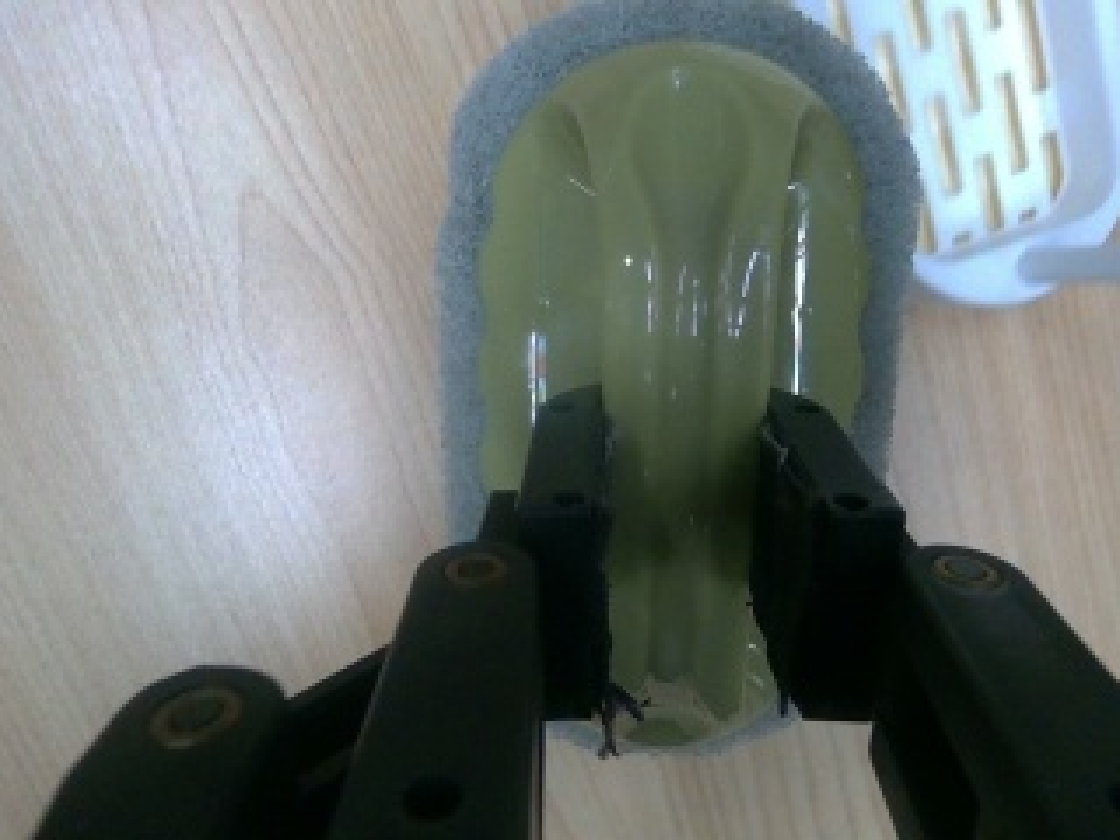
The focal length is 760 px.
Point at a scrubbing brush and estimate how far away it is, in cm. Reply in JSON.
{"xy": [677, 243], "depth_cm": 9.2}
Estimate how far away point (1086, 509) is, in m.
0.209
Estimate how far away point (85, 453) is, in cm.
16.3
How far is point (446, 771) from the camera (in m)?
0.050
